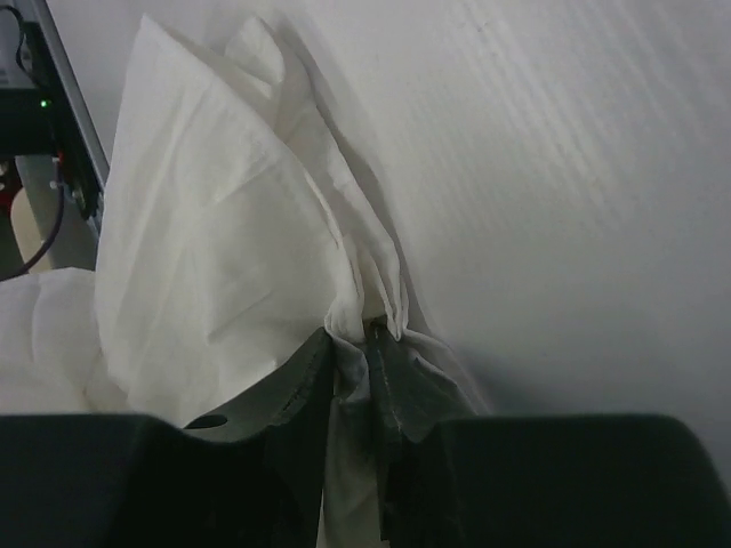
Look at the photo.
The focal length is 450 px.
Operator: please estimate depth for the cloth near (x=229, y=251)
(in centimeters) Leave out the unit.
Robot: 16.0
Operator: From the camera, how far is the spot at pixel (x=331, y=330) in centimeters? Leave out the unit.
Robot: 14.2
Operator: Find the distance between the spot at pixel (x=117, y=86) and the camera. (in centimeters) Leave out the unit.
Robot: 30.9
Operator: Distance from camera to the spot at pixel (x=615, y=32): does it exceed 16 cm?
Robot: no
